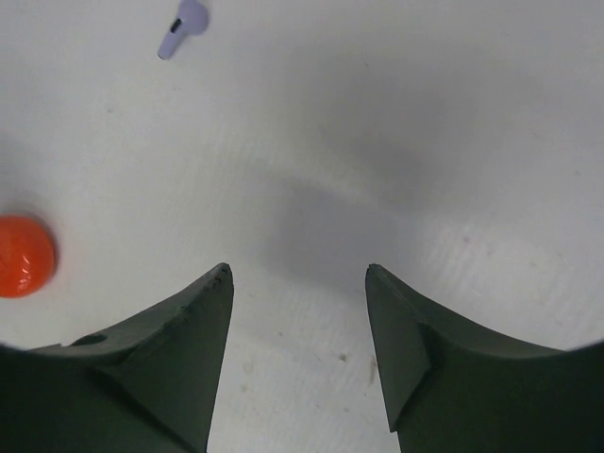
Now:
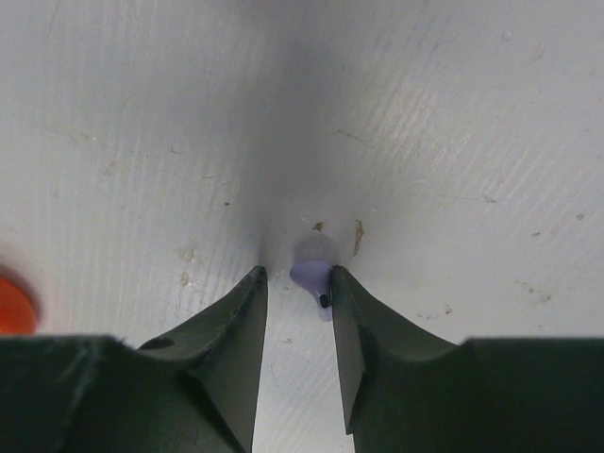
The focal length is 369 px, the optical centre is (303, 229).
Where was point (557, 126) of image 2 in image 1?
[517, 298]
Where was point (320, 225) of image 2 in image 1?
[344, 356]
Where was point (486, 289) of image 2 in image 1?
hidden
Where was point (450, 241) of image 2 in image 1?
hidden
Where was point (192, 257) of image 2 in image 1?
[251, 371]
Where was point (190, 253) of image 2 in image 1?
[250, 368]
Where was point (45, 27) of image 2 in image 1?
[194, 224]
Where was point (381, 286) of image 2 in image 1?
hidden
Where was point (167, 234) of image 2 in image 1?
[237, 351]
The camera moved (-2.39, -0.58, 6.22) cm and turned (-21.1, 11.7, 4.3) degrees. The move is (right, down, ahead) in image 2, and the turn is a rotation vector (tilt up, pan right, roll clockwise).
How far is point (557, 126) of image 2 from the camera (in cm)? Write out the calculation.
Match in image 1: (517, 298)
Lens distortion: small
With the camera's turn undone = (517, 298) rotated by (21.1, -11.7, -4.3) degrees = (426, 148)
Shift in x = 426 - 557 = -131 px
Pixels from centre = 426 - 303 = 123 px
Depth = (focal length × move right - pixels from centre × move ahead) / shift = (369 × (-2.39) - 123 × 6.22) / (-131) = (-881.91 - 765.06) / (-131) = -1646.97 / (-131) = 12.6 cm
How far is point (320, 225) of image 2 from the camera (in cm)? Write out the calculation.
Match in image 1: (344, 356)
Lens distortion: small
With the camera's turn undone = (344, 356) rotated by (21.1, -11.7, -4.3) degrees = (271, 215)
Shift in x = 271 - 320 = -49 px
Pixels from centre = 271 - 303 = -32 px
Depth = (focal length × move right - pixels from centre × move ahead) / shift = (369 × (-2.39) - (-32) × 6.22) / (-49) = (-881.91 - (-199.04)) / (-49) = -682.87 / (-49) = 13.9 cm
